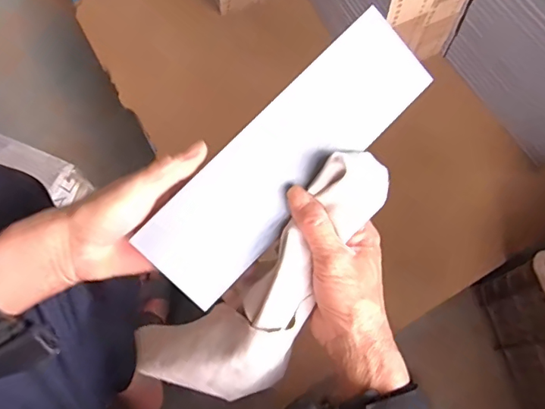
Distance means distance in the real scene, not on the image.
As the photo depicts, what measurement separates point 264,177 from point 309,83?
0.274 ft

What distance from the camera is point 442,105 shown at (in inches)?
29.65

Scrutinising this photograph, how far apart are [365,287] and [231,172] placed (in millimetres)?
136

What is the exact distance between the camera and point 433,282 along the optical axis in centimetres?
76.2

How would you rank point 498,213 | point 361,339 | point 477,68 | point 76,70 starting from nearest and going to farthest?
1. point 361,339
2. point 498,213
3. point 477,68
4. point 76,70

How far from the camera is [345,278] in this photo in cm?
36.2

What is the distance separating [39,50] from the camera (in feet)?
3.689

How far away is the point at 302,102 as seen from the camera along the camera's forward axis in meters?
0.381

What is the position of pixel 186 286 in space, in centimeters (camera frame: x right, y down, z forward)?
(-6.7, 6.4, 38.4)

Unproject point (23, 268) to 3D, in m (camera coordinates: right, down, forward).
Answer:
(-0.181, 0.046, 0.361)

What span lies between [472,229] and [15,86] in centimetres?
100.8

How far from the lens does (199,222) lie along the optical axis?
1.259 feet

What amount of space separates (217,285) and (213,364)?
68 mm

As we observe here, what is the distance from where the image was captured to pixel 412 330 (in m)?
0.916

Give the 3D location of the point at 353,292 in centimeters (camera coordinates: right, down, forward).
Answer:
(6.1, 6.6, 36.4)

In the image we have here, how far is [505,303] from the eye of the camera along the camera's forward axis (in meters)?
0.800

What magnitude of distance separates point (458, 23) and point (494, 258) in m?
0.398

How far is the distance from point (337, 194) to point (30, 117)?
937 mm

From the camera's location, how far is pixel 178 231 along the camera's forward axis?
15.00 inches

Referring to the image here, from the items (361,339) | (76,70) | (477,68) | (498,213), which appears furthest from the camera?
(76,70)

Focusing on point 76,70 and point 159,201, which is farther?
point 76,70

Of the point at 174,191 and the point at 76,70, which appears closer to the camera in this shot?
the point at 174,191

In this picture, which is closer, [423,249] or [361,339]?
[361,339]
